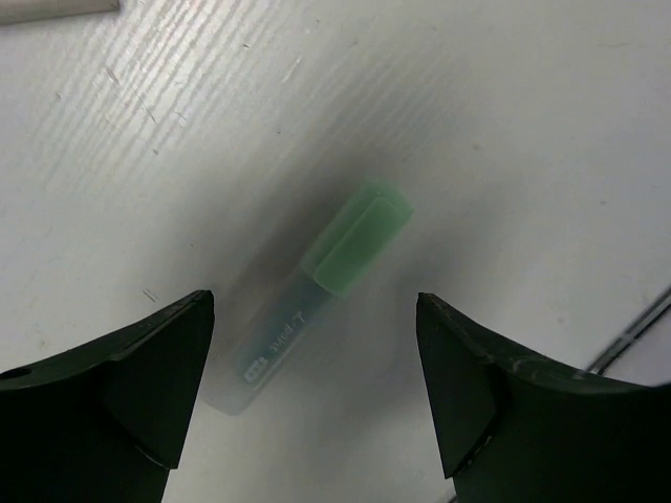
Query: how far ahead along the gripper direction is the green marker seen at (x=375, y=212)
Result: 0.029 meters
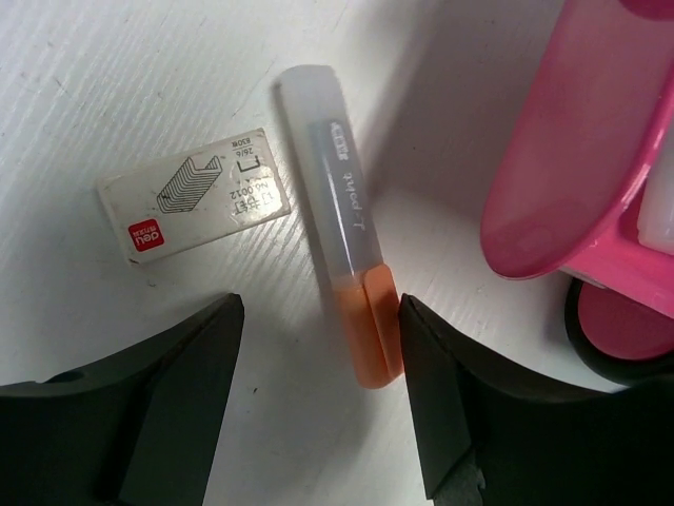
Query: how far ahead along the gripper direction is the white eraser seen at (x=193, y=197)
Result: 0.015 meters
